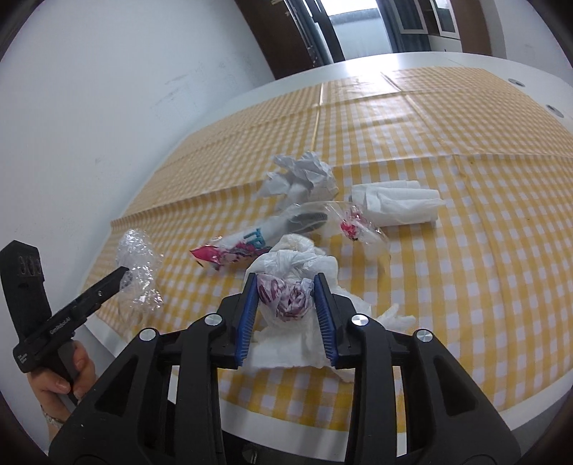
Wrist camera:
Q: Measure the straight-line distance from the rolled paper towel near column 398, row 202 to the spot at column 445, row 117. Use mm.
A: 241 mm.
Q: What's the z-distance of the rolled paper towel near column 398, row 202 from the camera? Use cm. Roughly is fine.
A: 17 cm.
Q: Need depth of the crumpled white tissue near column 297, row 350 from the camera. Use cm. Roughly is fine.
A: 11 cm.
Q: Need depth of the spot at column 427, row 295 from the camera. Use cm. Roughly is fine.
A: 13 cm.
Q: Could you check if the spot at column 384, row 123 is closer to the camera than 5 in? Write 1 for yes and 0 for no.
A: 0
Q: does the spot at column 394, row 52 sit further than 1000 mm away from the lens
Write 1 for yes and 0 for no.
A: 1
